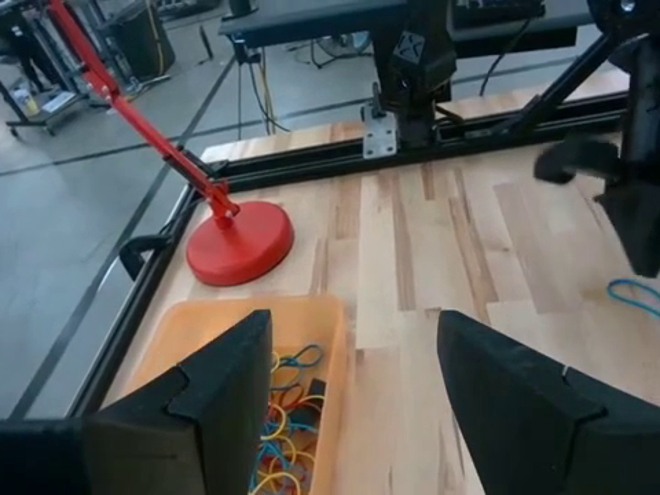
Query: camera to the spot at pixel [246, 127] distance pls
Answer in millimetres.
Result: Around 2932 mm.
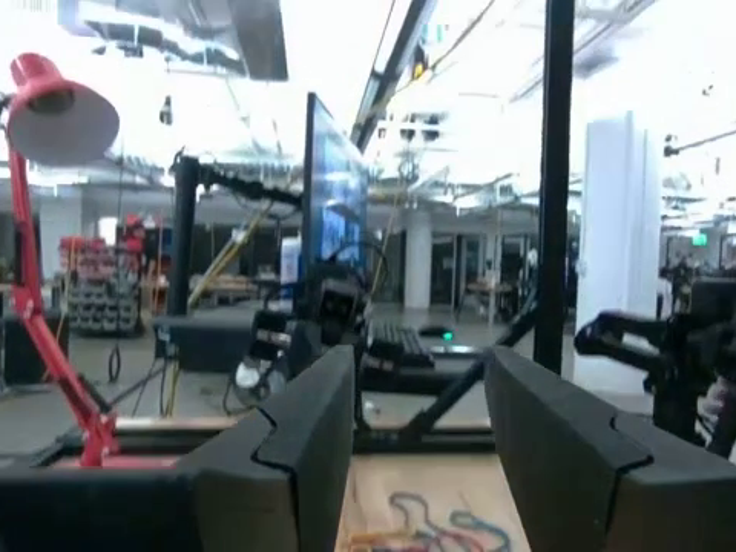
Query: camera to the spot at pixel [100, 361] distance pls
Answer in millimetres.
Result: Around 3427 mm.
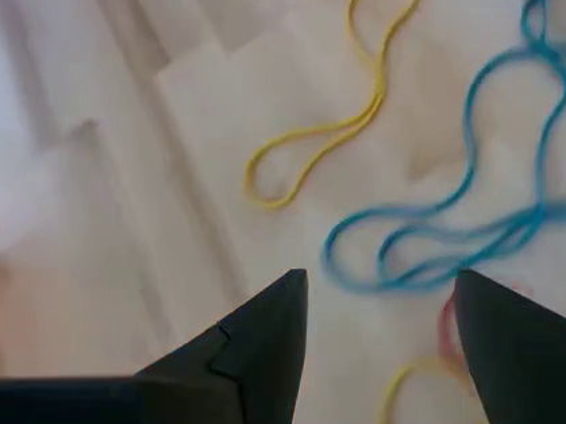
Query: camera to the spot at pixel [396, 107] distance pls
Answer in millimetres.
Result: Around 198 mm.
